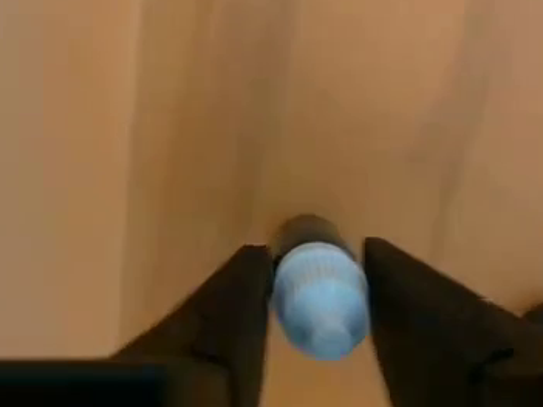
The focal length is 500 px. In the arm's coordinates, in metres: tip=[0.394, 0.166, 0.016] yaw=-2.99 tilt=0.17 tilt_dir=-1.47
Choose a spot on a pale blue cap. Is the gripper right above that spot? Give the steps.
Pale blue cap: at (322, 296)
Going straight down, the gripper lands at: (318, 256)
Gap right in the picture ≈ -0.002 m
Gap up in the picture ≈ 0.002 m
Picture right, in the arm's axes = (cos(yaw), sin(yaw)) = (cos(-2.99), sin(-2.99)) = (-0.989, -0.151)
Picture up, in the arm's axes = (-sin(yaw), cos(yaw)) = (0.151, -0.989)
Move = gap right × picture right + gap up × picture up = -0.002 × (-0.989, -0.151) + 0.002 × (0.151, -0.989) = (0.002, -0.002) m
New position = tip + move = (0.394, 0.166) + (0.002, -0.002) = (0.396, 0.164) m
Distance to move = √(0.002² + (-0.002)²) = 0.003 m
Lined up (within 0.02 m)? 0.003 < 0.02, so yes
